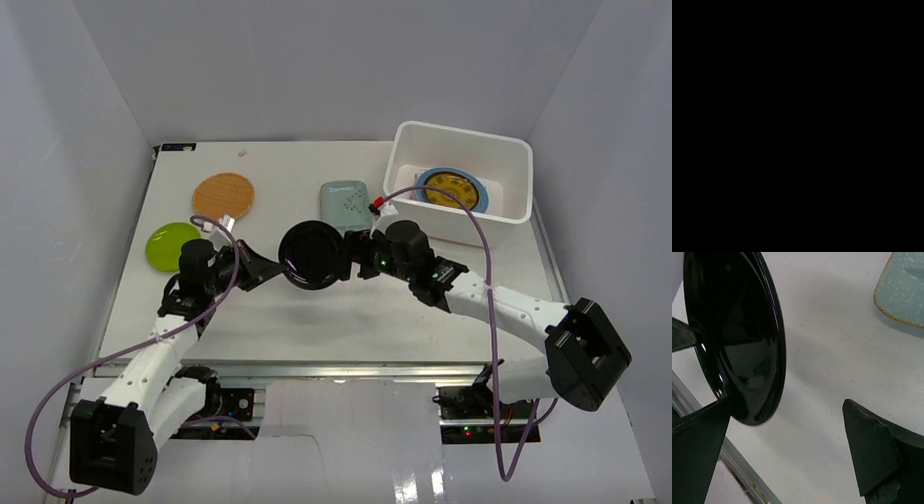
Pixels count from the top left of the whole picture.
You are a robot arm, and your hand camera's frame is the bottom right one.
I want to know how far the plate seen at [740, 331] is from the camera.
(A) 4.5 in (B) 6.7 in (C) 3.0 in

B

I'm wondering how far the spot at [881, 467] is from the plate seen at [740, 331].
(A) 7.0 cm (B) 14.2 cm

B

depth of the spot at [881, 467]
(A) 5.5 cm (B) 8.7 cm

B

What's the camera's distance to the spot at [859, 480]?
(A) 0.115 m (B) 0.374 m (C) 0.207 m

A

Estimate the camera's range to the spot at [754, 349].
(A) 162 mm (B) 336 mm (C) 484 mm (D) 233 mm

A

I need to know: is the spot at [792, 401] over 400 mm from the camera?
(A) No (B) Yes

A

